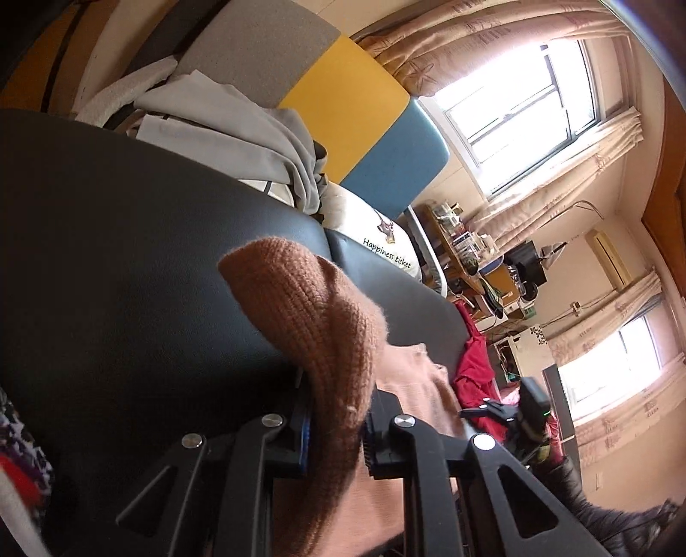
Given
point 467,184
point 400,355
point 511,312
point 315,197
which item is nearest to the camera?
point 400,355

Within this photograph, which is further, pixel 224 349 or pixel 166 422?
pixel 224 349

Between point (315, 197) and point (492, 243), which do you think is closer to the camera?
point (315, 197)

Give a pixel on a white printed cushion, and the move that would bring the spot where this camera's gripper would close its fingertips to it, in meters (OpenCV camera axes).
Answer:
(377, 240), offset (0.136, -0.225, 0.733)

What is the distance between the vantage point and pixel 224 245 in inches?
11.70

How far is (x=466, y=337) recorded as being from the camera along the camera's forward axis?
0.82 metres

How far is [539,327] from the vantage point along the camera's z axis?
2.46m

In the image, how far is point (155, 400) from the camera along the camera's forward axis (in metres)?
0.16

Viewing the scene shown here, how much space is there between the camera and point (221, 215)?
313 mm

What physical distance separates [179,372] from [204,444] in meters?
0.16

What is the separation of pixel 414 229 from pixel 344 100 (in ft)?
2.12

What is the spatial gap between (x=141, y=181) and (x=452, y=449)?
14.86 inches

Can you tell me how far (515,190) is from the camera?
1.46 meters

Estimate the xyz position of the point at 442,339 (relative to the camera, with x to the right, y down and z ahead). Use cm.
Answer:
(27.1, 11.0, 64.0)

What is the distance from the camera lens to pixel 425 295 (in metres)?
0.70

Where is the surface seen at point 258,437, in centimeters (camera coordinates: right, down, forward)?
(-2.4, 4.2, 6.9)

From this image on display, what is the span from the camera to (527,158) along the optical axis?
1.33 meters

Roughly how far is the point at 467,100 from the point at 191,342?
1590mm
